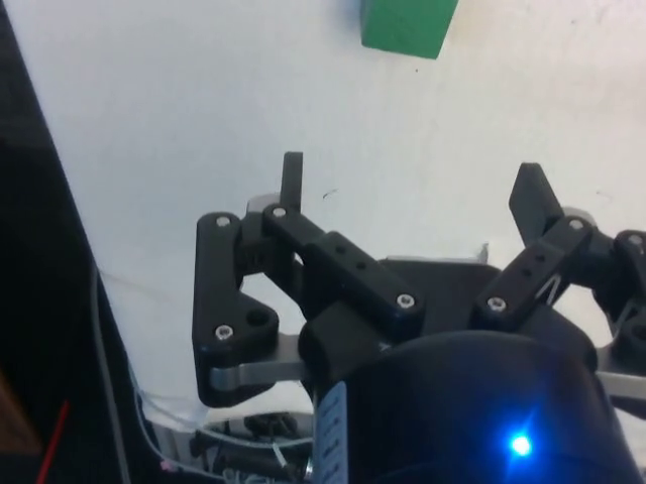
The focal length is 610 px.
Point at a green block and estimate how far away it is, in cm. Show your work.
Pixel: (408, 26)
Endpoints: (360, 29), (447, 29)
Apparent size = 447 - 360 = 87 px
True size ≈ 5.3 cm
Depth = focal length · true size / apparent size = 610 · 5.3 / 87 = 37.2 cm
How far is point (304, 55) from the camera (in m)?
0.443
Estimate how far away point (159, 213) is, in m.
0.560
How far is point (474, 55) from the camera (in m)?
0.438
